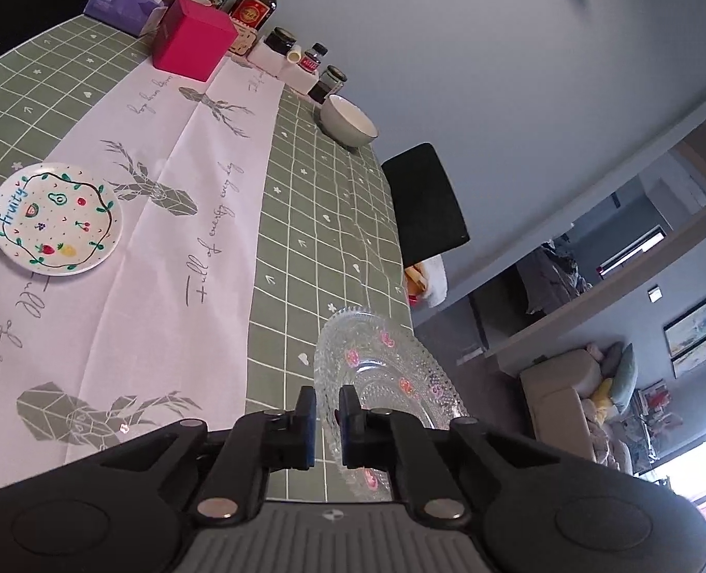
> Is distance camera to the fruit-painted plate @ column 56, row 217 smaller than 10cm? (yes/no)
No.
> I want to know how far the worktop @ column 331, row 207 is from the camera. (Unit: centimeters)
66
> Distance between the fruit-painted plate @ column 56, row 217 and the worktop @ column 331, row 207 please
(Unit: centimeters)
45
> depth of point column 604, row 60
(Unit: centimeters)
87
